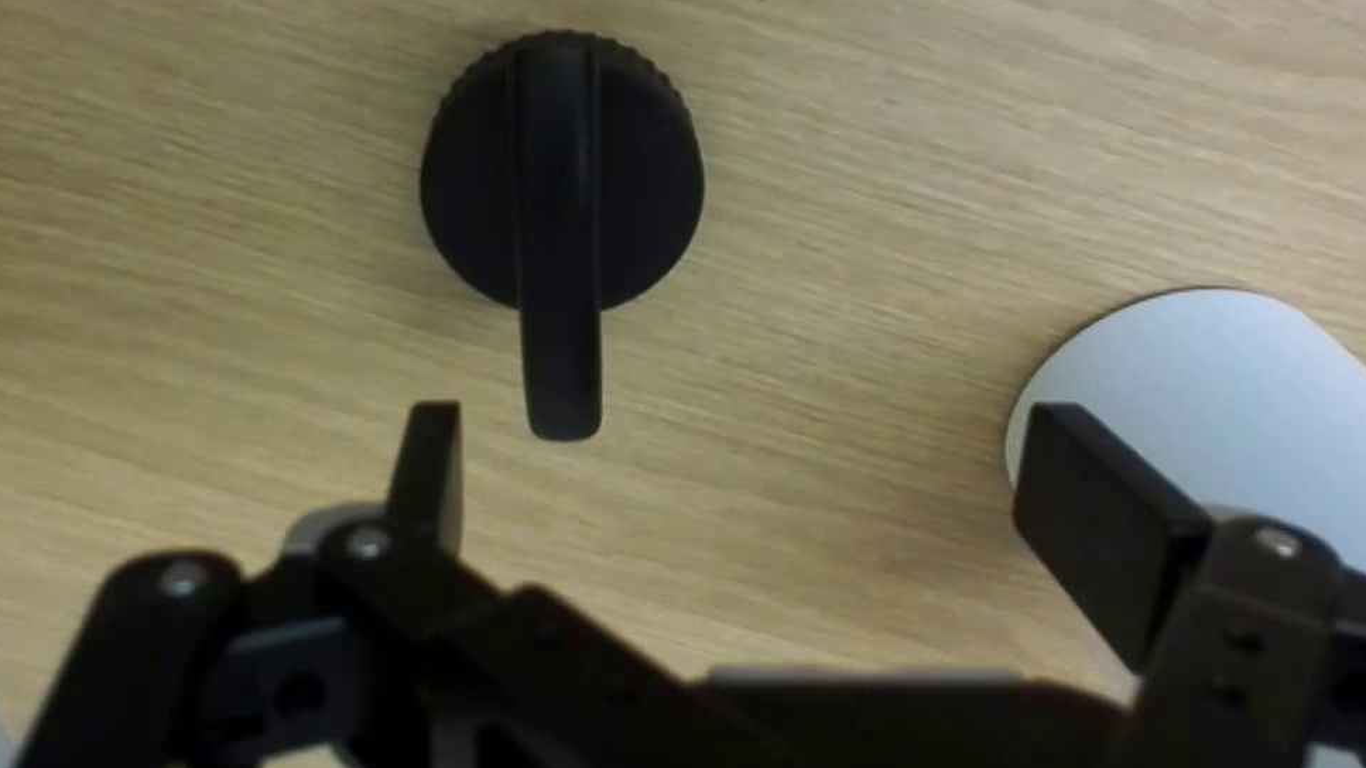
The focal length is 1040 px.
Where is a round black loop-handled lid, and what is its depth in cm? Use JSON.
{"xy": [562, 196], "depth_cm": 21.3}
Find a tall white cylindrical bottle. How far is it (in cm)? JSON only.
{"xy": [1225, 387], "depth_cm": 24.9}
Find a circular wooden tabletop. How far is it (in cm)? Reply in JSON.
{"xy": [197, 68], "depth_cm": 25.5}
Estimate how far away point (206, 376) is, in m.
0.304
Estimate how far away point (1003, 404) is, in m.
0.302
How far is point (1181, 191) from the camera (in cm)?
26.5
